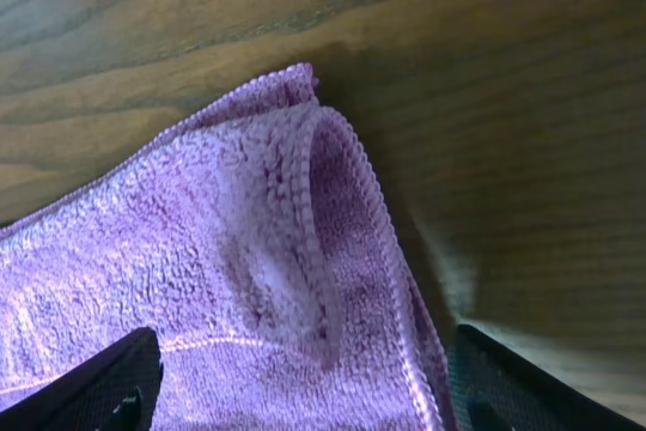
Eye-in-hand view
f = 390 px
Prompt: Can you see if the purple cloth located at [224, 246] is left of the fingertips? (Y/N)
Response: Y.

Prompt: which way in the cam pic up or down so the jaws face the purple cloth located at [224, 246]
Response: Up.

Prompt: if the hand moves 1 cm straight ahead, does it still fall short of the purple cloth located at [224, 246]
(Y/N)
Response: Y.

